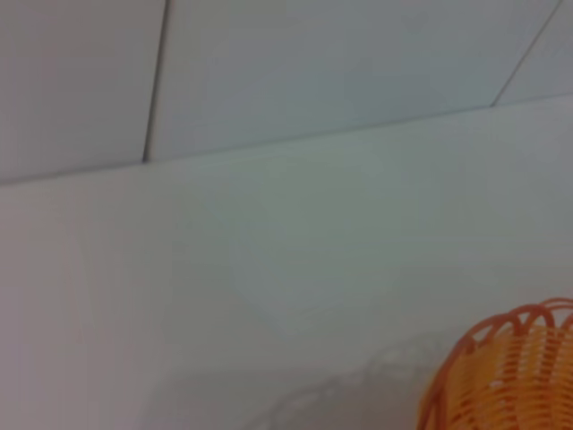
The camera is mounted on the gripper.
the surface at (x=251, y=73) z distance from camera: 37.1 cm
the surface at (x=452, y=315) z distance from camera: 36.1 cm
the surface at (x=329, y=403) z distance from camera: 29.0 cm
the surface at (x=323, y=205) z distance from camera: 40.4 cm
